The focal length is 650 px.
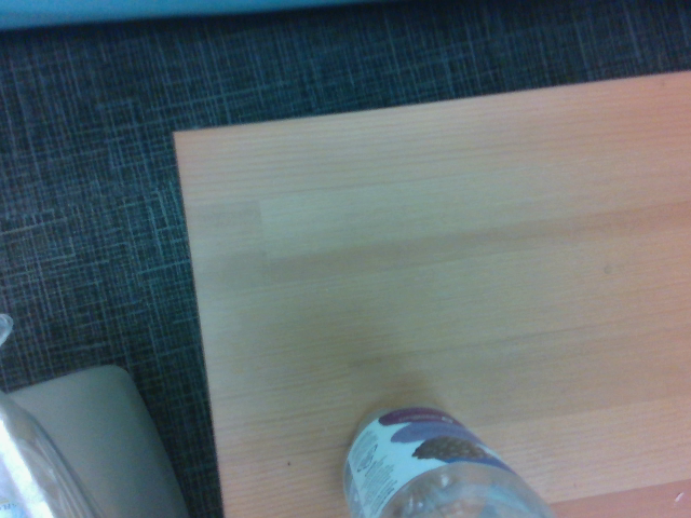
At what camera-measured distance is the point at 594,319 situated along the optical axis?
0.29 m

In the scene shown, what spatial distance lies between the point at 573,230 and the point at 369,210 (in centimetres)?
8.9

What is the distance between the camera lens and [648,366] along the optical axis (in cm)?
28.8

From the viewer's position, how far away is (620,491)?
0.29 meters

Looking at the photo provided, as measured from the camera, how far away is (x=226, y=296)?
10.69 inches

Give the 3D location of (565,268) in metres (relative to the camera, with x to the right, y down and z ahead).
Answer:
(0.095, 0.007, 0.285)

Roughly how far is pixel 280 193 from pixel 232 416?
94 millimetres

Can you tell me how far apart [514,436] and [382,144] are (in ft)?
0.45

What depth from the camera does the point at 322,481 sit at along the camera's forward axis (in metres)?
0.28

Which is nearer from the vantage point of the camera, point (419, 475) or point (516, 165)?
point (419, 475)

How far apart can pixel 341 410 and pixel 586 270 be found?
0.12 metres

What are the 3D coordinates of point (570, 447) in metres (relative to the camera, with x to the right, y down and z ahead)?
(0.097, 0.085, 0.285)

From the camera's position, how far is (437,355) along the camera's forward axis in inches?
11.01

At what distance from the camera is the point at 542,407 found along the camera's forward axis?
28.4 cm

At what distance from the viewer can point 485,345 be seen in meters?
0.28

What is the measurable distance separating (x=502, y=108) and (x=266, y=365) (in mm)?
149

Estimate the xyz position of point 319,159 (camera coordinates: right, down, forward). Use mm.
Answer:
(-12, -39, 276)

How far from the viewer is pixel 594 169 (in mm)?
286

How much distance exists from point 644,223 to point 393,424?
14.4cm

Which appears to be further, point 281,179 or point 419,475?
point 281,179
